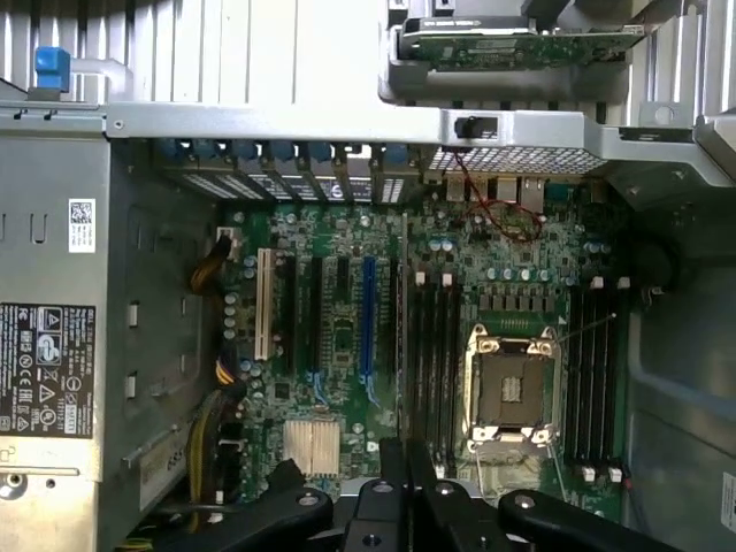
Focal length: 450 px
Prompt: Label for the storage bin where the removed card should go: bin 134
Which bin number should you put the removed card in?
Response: The removed card should go in bin 134.

Prompt: What's the camera's distance to the point @ (x=401, y=334)? Round it.
Response: 35 centimeters

Prompt: How far back from the lens is the little finned heatsink @ (x=312, y=444)? Round it.
Response: 36 centimeters

Prompt: Checking: how far is the processor socket @ (x=508, y=385) from my camera right now? Round it.
Response: 36 centimeters

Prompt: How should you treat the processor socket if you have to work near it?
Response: I should avoid touching or pressing on its centre, since the contacts there are delicate and easily damaged.

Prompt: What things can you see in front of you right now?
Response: I can see an open metal computer case with a green motherboard, a processor socket, a finned heatsink, expansion and memory slots, and some cables.

Prompt: Camera distance of the spot at (x=513, y=366)? Round it.
Response: 36 centimeters

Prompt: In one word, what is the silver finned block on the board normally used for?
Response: Cooling

